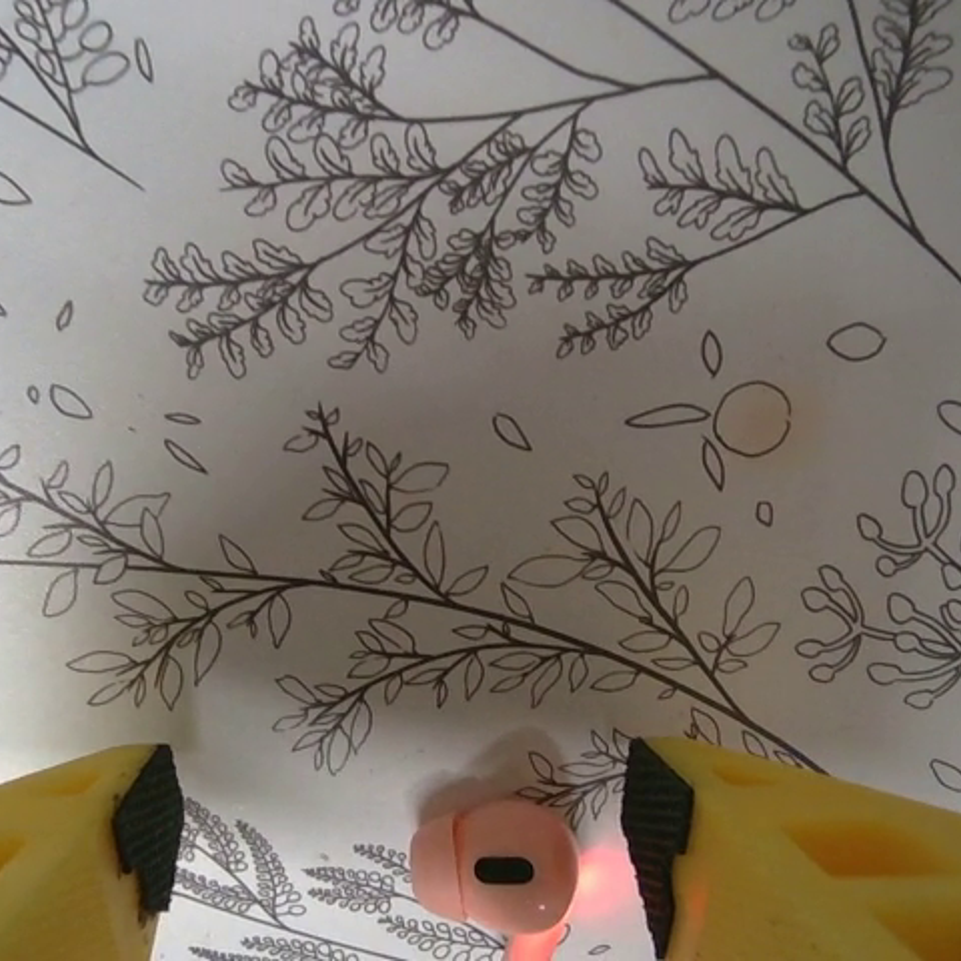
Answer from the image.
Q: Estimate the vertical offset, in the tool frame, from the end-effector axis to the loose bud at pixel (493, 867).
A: Down by 1.2 centimeters
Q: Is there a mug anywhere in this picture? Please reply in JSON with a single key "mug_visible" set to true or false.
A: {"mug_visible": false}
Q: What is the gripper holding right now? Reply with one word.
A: nothing
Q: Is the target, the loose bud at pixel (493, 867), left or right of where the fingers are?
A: Right
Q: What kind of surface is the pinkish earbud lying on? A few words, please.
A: a white leaf-patterned surface
